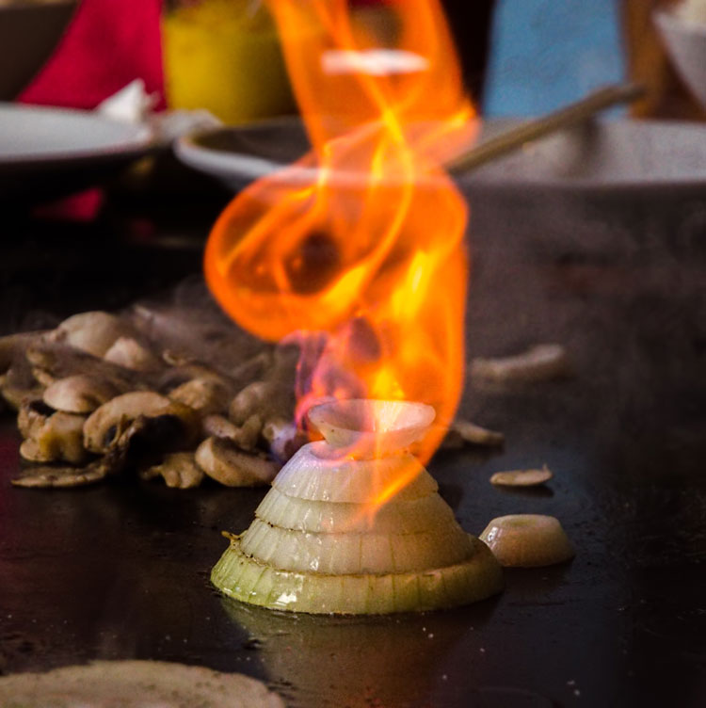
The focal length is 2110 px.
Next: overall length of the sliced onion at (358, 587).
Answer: 8.4 cm
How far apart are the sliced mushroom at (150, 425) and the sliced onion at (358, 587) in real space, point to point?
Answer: 14.2 cm
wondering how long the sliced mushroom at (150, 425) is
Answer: 4.0 cm
